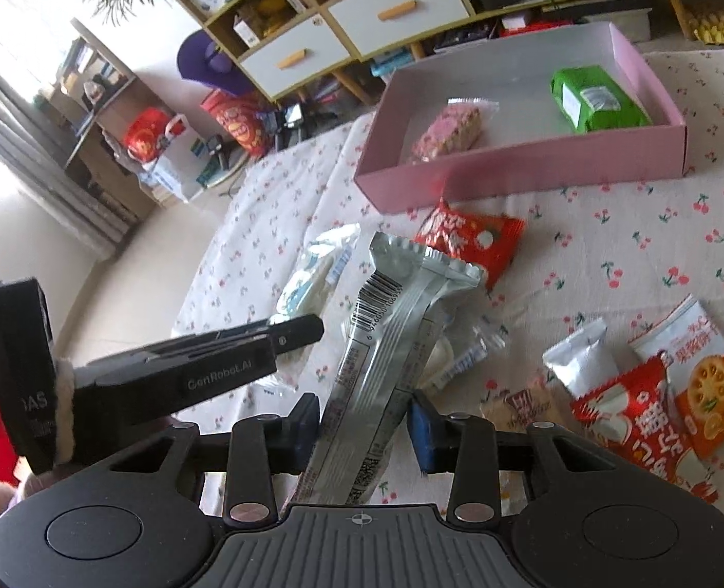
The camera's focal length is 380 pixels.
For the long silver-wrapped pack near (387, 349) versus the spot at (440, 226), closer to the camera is the long silver-wrapped pack near (387, 349).
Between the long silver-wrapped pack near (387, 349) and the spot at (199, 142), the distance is 1875 mm.
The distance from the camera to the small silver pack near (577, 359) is 167 mm.
